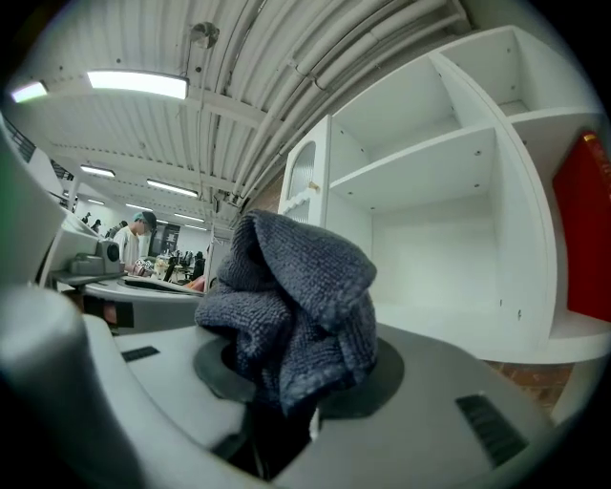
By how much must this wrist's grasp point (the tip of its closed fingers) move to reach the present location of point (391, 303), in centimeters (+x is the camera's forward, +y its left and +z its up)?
(29.4, -28.6, -14.3)

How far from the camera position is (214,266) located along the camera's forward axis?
6.779ft

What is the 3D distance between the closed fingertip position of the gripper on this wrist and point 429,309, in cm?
43.2

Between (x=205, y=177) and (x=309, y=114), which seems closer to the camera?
(x=309, y=114)

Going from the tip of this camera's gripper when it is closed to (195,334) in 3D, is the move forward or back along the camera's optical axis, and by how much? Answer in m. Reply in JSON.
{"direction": "back", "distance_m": 0.050}

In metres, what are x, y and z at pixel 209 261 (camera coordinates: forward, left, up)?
(2.027, 1.493, -0.302)

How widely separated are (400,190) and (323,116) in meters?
1.142

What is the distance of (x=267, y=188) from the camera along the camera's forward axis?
206.0 centimetres

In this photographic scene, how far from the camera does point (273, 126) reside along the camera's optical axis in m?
1.304

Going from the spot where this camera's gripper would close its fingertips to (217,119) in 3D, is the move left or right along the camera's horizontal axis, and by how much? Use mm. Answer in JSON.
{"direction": "left", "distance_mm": 1074}

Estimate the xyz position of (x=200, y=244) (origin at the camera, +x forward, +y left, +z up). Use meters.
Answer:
(3.786, 3.132, -0.089)

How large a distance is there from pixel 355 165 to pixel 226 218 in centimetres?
341.1

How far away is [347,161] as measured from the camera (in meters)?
0.453

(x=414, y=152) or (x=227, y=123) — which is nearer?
(x=414, y=152)

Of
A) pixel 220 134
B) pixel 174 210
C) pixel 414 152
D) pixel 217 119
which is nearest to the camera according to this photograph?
pixel 414 152

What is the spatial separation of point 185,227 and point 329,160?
4747mm

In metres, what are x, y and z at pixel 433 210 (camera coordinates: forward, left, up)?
(0.336, -0.380, 0.092)

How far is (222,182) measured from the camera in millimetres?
2676

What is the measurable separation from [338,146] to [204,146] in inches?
91.62

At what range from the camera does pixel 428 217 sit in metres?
0.350

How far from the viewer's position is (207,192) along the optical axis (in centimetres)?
282.3

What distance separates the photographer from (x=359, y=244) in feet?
1.481

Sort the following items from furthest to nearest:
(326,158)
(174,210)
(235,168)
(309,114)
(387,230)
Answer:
(174,210)
(235,168)
(309,114)
(387,230)
(326,158)

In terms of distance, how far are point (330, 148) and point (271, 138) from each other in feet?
5.157

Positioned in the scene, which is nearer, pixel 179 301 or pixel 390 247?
pixel 179 301

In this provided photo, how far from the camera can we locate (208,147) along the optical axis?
170.8cm

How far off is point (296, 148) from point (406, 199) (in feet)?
1.683
